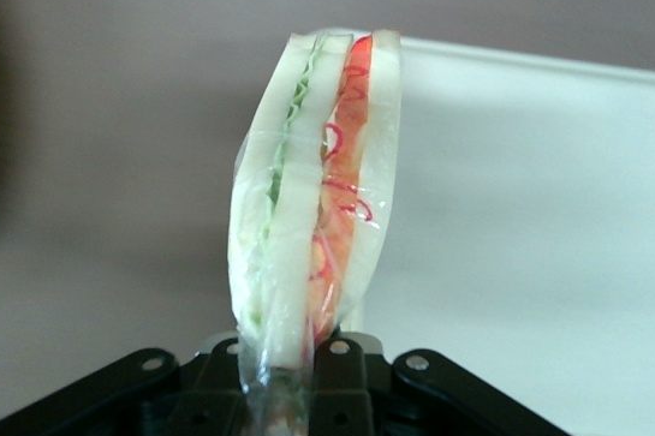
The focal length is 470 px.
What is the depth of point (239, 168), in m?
0.132
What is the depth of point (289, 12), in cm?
24.4
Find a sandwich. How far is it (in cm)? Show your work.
Position in the image: (314, 216)
Edge pixels: (230, 225), (383, 243)
Span in pixels = √((383 - 230)² + (243 - 225)²) = 154 px
True span ≈ 4.1 cm
Distance = focal length · true span / span in pixels = 470 · 4.1 / 154 = 12.5 cm
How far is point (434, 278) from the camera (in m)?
0.286
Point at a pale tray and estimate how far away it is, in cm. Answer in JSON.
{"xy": [548, 228], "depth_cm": 27.6}
